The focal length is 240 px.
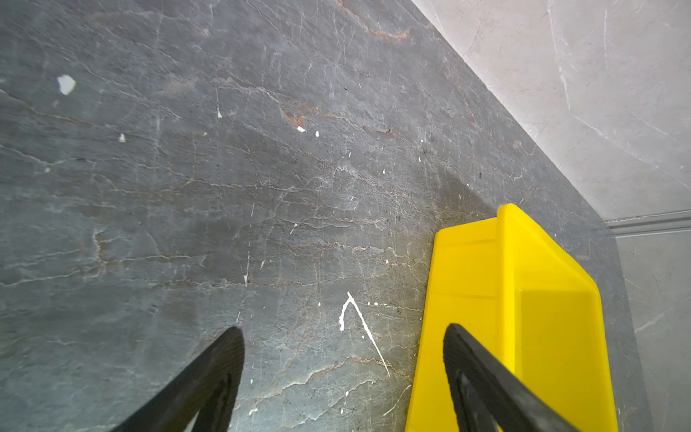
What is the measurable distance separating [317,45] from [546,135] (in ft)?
1.599

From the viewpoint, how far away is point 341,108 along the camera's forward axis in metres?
0.221

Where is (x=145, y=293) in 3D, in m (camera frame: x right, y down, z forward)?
(-0.103, 0.041, 0.124)

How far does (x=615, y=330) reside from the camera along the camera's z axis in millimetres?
471

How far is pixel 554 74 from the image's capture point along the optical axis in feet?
1.253

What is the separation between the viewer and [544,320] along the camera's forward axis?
0.276 metres

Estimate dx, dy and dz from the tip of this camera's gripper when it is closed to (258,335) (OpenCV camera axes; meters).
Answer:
(-0.052, 0.021, 0.053)

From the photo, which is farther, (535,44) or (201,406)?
(535,44)

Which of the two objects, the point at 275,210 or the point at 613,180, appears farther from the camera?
the point at 613,180

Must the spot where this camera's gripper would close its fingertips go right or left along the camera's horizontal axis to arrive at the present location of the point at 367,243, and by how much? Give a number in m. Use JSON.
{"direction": "right", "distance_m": 0.020}

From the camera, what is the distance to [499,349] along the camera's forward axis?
153mm

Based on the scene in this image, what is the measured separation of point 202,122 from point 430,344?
0.228 meters

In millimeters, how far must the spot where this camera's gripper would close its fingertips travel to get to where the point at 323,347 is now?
82

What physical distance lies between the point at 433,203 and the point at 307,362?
18.7cm

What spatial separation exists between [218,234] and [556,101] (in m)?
0.549

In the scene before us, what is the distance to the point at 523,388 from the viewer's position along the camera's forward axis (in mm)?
63

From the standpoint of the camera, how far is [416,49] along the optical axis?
31.0 cm

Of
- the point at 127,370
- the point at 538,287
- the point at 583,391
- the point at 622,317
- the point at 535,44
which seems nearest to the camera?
the point at 127,370

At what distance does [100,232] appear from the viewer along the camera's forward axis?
0.395ft

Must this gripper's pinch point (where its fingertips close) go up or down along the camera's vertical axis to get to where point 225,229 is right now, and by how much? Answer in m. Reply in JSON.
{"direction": "up", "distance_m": 0.039}

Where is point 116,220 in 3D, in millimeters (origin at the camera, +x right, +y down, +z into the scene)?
(-118, 6, 124)

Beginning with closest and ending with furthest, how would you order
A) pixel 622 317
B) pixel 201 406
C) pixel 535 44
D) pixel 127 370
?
pixel 201 406 → pixel 127 370 → pixel 535 44 → pixel 622 317

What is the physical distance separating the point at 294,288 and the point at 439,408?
0.130 metres

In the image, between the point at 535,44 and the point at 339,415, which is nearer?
the point at 339,415

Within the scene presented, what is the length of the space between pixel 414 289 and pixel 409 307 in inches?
0.63

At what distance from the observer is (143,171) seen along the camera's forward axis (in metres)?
0.135

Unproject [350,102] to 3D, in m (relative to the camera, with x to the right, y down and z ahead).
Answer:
(0.005, -0.094, 0.228)
